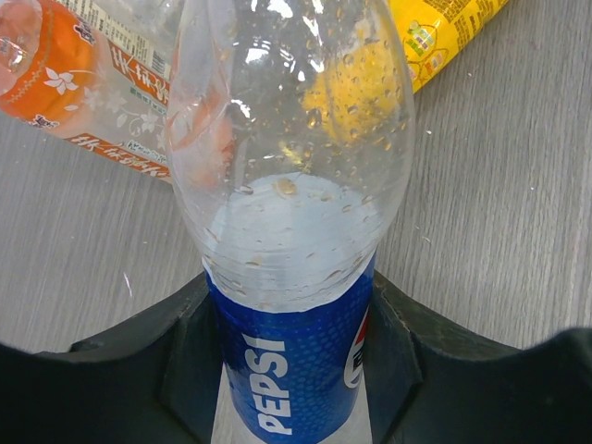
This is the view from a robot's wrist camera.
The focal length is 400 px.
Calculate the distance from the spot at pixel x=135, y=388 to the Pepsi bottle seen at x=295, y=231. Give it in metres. 0.039m.
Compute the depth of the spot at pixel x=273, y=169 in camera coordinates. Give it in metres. 0.077m.
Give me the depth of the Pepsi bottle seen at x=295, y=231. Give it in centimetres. 8.0cm.
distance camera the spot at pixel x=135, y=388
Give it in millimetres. 60mm.
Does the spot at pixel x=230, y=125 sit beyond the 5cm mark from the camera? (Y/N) Y.
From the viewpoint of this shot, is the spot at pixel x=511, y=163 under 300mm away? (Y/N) Y.
